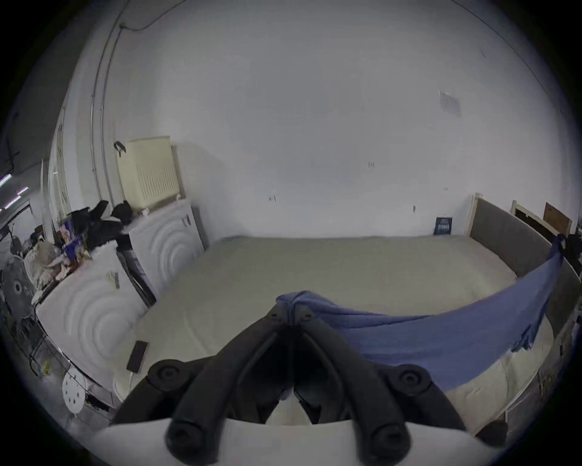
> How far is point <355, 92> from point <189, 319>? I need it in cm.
143.0 cm
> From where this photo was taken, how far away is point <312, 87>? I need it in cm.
77.6 cm
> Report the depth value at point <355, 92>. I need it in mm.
745 mm
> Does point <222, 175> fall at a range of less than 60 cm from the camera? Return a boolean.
false
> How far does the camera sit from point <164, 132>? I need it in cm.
99.3 cm
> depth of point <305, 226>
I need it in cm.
116.1 cm
